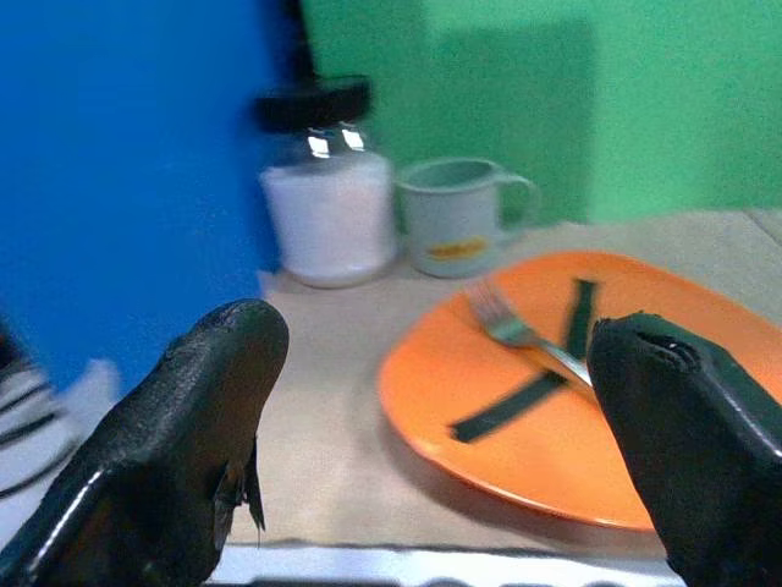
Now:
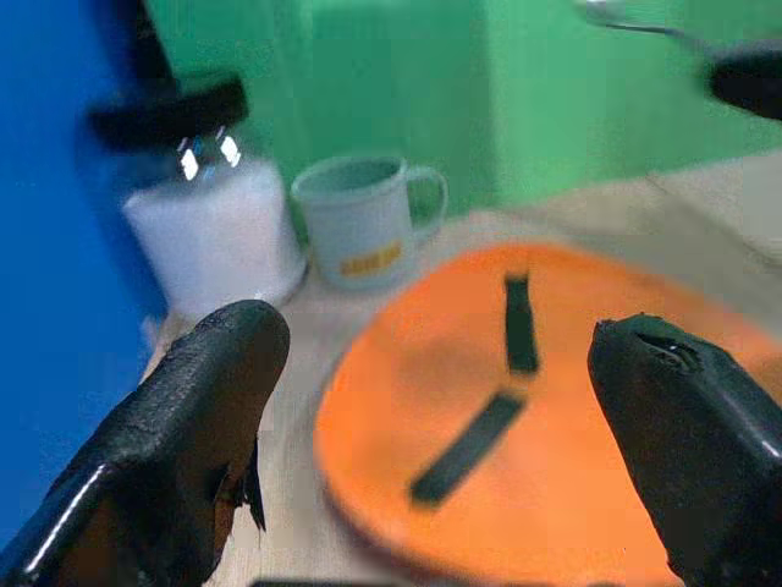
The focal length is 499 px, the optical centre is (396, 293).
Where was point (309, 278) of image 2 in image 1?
[402, 258]
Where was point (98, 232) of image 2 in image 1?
[241, 195]
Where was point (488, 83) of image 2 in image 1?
[590, 104]
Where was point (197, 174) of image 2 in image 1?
[325, 158]
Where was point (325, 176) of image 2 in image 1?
[429, 173]
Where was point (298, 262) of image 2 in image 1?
[394, 243]
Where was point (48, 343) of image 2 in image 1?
[195, 269]
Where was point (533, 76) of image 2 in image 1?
[636, 101]
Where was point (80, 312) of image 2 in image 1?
[219, 253]
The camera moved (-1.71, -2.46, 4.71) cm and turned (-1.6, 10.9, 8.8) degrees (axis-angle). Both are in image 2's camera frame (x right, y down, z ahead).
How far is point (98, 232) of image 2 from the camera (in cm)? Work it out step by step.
In image 1: (241, 195)
Lens distortion: small
Corrected for the turn = (241, 195) rotated by (1.6, -10.9, -8.8) degrees = (112, 206)
Disparity in y = 206 - 232 = -26 px
Pixels from centre = 206 - 293 = -87 px
Depth = (focal length * move down - pixels from centre * move ahead) / disparity = (499 * (-2.46) - (-87) * 4.71) / (-26) = (-1227.54 - (-409.77)) / (-26) = -817.77 / (-26) = 31.5 cm
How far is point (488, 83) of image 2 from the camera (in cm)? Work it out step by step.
In image 1: (590, 104)
Lens distortion: small
Corrected for the turn = (590, 104) rotated by (1.6, -10.9, -8.8) degrees = (459, 78)
Disparity in x = 459 - 488 = -29 px
Pixels from centre = 459 - 396 = 63 px
Depth = (focal length * move right - pixels from centre * move ahead) / disparity = (499 * (-1.71) - 63 * 4.71) / (-29) = (-853.29 - 296.73) / (-29) = -1150.02 / (-29) = 39.7 cm
